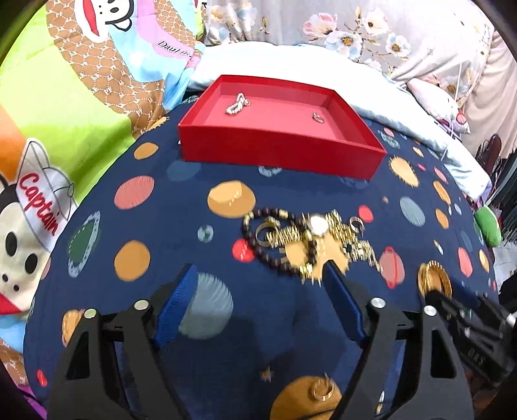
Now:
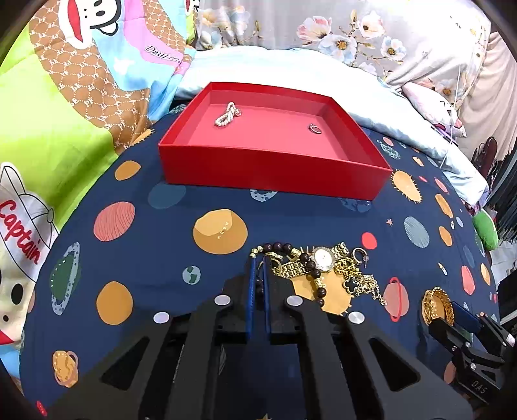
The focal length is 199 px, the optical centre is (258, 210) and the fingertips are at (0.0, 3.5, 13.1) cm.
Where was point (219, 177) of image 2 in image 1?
[231, 155]
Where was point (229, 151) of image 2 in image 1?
[241, 131]
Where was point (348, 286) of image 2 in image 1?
[346, 251]
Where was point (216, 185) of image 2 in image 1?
[228, 162]
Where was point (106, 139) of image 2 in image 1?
[125, 123]
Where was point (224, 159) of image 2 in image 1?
[236, 138]
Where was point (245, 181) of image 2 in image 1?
[254, 159]
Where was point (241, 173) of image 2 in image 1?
[250, 152]
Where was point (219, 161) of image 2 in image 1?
[232, 139]
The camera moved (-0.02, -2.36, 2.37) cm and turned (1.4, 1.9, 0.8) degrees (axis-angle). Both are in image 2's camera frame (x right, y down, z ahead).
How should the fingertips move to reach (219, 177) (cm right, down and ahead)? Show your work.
Same point in image 1: (231, 155)
Lens distortion: too large to triangulate
Depth ≈ 18.9 cm
Right of the camera = (x − centre x) × depth / focal length = (219 − 258) × 18.9 / 199 = -3.7 cm
Down from the camera = (y − centre y) × depth / focal length = (177 − 210) × 18.9 / 199 = -3.1 cm
From the fingertips = (right, down, depth) − fingertips = (-3.7, -3.1, 18.9) − (0.0, 3.5, 13.1) = (-3.7, -6.6, 5.8) cm
Between the fingers? no
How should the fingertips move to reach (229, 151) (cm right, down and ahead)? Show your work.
Same point in image 1: (241, 131)
Lens distortion: too large to triangulate
Depth ≈ 16.4 cm
Right of the camera ≈ -2.5 cm
Down from the camera ≈ -5.1 cm
From the fingertips = (right, down, depth) − fingertips = (-2.5, -5.1, 16.4) − (0.0, 3.5, 13.1) = (-2.5, -8.6, 3.3) cm
Between the fingers? no
